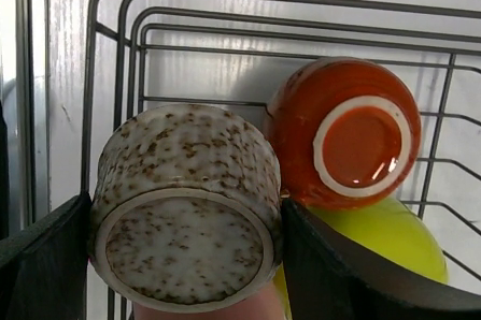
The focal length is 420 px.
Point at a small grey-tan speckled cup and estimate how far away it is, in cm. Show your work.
Location: (186, 240)
Edge pixels: (185, 104), (185, 311)
Span in pixels = 311 - 104 = 207 px
Real span: about 7.0 cm
Depth = focal length * real span / span in pixels = 420 * 7.0 / 207 = 14.2 cm
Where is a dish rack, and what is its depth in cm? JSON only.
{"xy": [466, 54], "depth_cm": 28.3}
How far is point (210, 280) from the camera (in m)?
0.14
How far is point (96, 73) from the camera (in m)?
0.26
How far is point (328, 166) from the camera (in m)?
0.20
